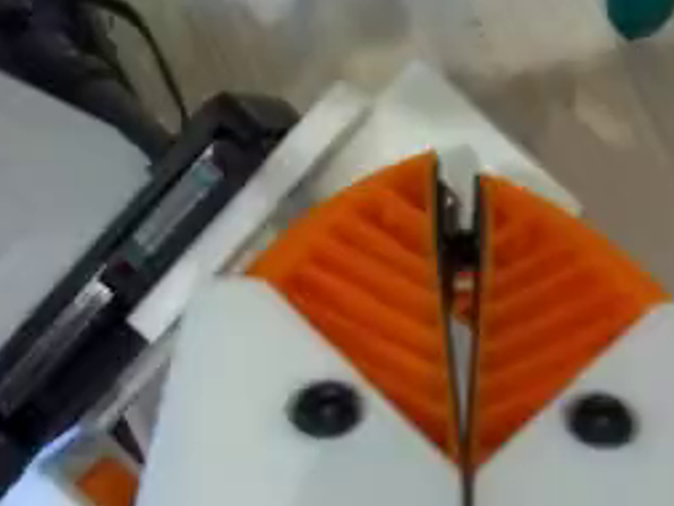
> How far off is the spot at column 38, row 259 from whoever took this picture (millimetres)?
The depth is 213 millimetres.
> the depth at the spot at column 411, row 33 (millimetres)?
Depth: 390 millimetres.
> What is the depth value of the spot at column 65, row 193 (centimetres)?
The camera is 20.8 centimetres from the spot at column 65, row 193.
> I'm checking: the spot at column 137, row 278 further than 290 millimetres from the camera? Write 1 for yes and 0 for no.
0
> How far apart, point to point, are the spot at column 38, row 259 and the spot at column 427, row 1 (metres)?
I'd say 0.223 metres.
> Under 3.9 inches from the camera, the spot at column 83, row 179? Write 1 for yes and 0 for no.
0
